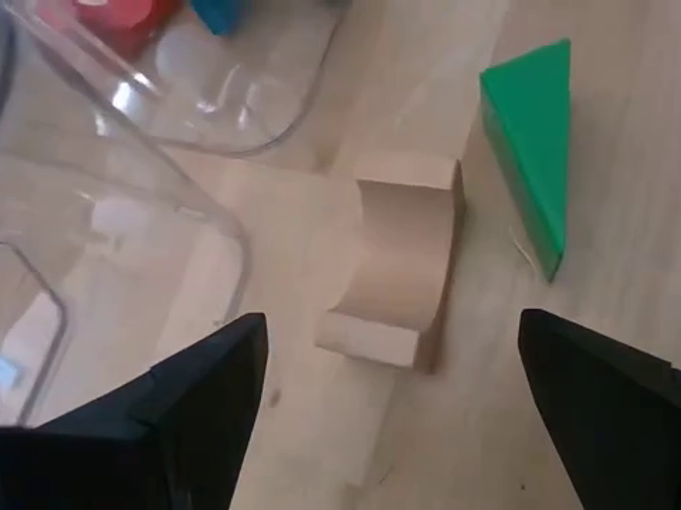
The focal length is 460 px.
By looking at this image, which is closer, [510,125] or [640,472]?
[640,472]

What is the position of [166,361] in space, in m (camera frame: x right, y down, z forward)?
(-0.030, 0.018, 0.079)

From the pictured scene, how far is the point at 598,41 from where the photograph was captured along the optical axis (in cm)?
15.8

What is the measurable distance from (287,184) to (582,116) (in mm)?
108

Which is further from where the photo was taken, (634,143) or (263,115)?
(263,115)

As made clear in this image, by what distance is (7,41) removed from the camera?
274 mm

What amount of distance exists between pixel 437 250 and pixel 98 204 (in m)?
0.16

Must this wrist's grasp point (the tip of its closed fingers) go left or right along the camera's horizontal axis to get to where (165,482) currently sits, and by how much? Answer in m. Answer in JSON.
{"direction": "left", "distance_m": 0.036}

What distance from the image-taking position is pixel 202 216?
19.1 cm

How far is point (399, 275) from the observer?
156mm

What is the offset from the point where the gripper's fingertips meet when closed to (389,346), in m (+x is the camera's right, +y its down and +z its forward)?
(0.002, 0.005, 0.018)

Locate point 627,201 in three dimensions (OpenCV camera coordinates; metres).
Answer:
(0.089, -0.017, 0.140)

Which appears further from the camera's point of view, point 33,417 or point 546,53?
point 33,417

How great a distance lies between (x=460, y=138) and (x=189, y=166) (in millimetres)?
115

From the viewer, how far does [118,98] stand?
229 millimetres

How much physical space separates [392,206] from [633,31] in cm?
10.5

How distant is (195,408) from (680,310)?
132 millimetres

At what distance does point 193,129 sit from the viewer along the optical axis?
0.21 metres

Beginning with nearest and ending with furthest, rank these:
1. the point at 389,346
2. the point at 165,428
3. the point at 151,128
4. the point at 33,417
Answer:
the point at 165,428
the point at 389,346
the point at 33,417
the point at 151,128

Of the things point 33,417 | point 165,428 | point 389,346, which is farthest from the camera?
point 33,417

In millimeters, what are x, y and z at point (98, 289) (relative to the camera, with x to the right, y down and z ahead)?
(-103, 15, 198)

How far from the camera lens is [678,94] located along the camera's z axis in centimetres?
14.5

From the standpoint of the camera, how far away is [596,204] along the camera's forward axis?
0.14m

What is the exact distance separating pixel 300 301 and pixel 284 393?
0.106 feet

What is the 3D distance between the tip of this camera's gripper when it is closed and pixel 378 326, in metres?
0.02

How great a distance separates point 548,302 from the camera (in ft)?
0.46

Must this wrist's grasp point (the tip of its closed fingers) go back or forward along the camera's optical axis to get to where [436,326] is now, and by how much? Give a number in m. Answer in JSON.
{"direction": "forward", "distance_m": 0.039}
